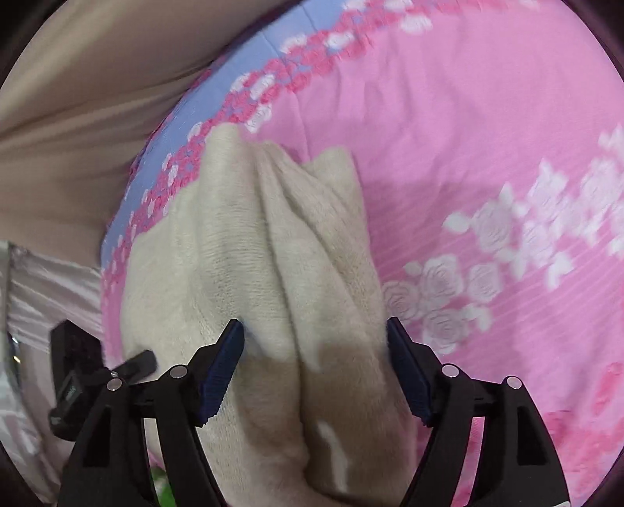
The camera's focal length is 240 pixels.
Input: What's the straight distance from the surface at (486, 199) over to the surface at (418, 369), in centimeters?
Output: 9.7 cm
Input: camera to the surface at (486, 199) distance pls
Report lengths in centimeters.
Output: 10.3 cm
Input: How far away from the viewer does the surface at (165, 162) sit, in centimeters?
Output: 33.6 cm
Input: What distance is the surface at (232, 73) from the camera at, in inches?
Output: 10.2 in
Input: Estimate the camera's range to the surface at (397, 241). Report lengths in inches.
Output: 5.2 in
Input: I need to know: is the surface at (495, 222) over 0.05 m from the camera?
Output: Yes
